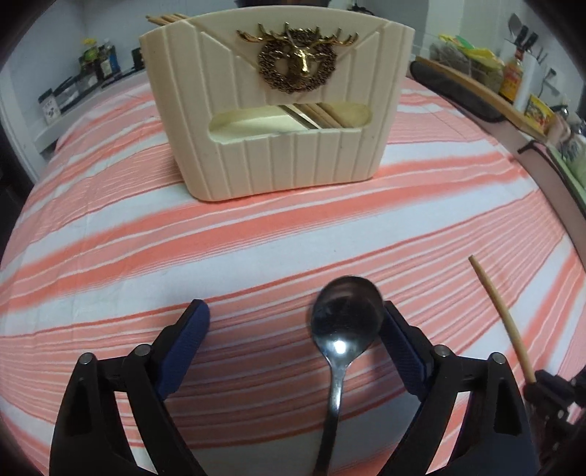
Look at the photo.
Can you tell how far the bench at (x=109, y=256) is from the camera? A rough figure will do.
Approx. 130 mm

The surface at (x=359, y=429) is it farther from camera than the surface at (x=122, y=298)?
No

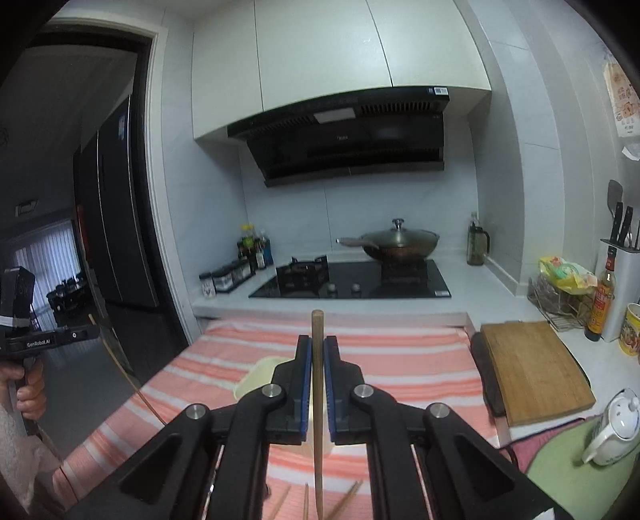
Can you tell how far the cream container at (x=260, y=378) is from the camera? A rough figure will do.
Approx. 426 mm

